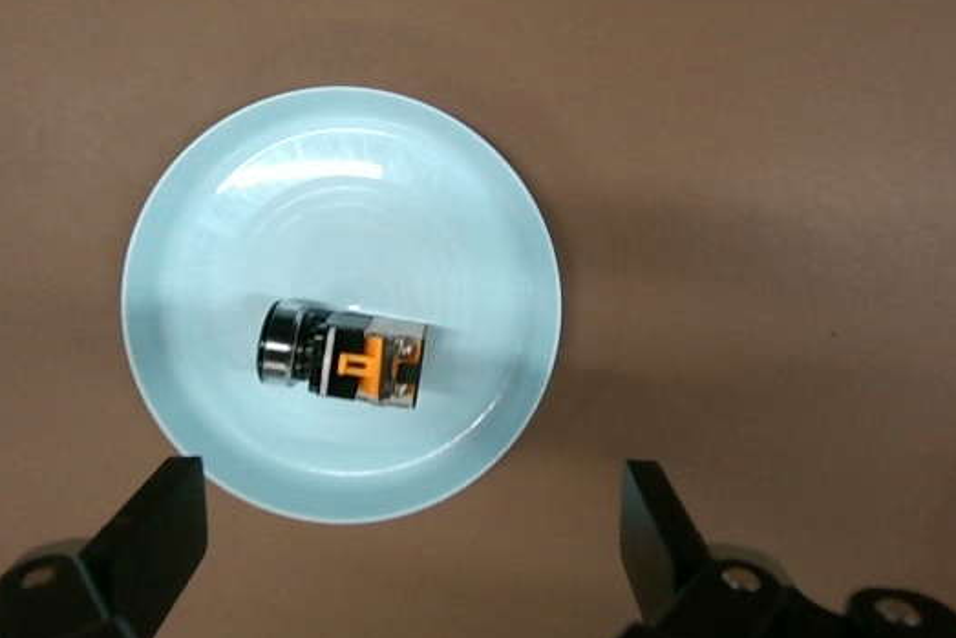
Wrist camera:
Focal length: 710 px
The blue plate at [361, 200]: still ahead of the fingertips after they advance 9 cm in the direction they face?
Yes.
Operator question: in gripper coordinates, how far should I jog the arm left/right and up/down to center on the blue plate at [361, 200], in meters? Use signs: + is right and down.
-0.032, -0.063
